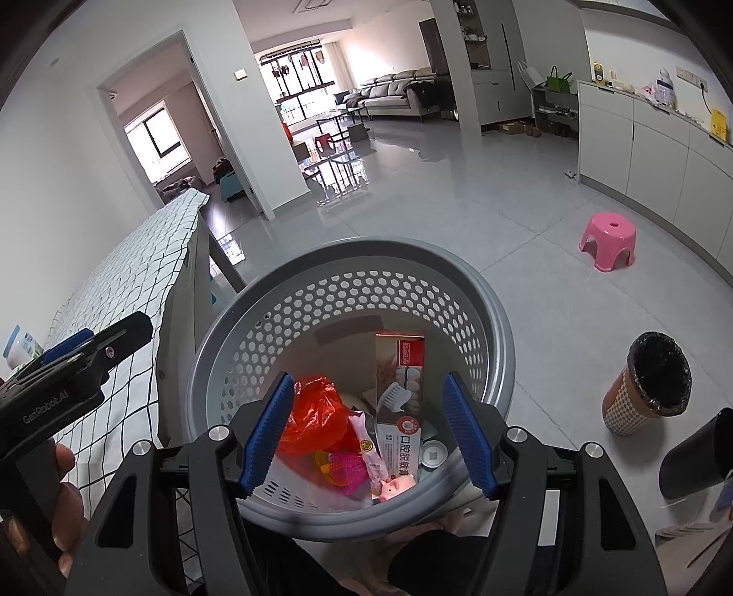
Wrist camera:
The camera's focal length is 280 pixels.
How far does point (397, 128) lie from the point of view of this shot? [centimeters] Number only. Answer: 355.1
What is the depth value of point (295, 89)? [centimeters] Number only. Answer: 464.7
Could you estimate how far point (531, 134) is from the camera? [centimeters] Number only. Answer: 238.6
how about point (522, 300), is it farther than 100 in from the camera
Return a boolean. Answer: false
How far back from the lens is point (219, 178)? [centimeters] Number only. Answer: 323.2
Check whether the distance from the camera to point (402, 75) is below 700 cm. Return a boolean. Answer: true
